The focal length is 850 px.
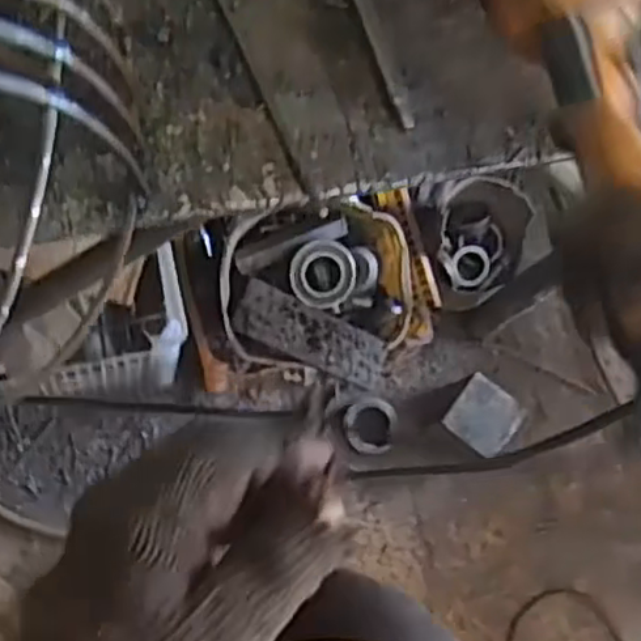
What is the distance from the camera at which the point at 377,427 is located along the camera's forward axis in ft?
4.246

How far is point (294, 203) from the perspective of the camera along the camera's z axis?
44.6 centimetres

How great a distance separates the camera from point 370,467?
4.223ft

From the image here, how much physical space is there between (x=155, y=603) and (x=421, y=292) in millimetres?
1036

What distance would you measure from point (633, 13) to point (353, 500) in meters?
0.992

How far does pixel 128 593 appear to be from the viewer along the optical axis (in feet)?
0.835

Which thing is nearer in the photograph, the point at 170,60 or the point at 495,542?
the point at 170,60

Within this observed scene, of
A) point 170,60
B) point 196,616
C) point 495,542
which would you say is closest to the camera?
point 196,616

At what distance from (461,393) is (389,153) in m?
0.856

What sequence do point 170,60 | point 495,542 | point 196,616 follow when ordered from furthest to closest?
point 495,542 → point 170,60 → point 196,616

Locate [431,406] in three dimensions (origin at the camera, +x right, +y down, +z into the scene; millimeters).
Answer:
(162, 133, 1286)

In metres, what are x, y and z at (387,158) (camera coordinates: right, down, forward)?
(0.033, -0.080, 0.466)

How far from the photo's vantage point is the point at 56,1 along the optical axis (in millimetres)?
348

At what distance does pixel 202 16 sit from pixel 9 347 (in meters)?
0.720

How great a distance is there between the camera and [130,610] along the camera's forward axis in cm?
25.3

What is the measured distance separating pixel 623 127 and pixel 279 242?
81.4 centimetres

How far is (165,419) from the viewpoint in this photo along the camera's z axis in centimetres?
127.4

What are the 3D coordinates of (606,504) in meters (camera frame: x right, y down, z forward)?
(0.440, 0.291, 1.342)

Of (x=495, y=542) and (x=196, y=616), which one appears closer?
(x=196, y=616)

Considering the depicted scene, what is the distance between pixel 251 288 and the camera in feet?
3.756

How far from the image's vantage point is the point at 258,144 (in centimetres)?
45.2

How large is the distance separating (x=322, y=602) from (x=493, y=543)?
713mm
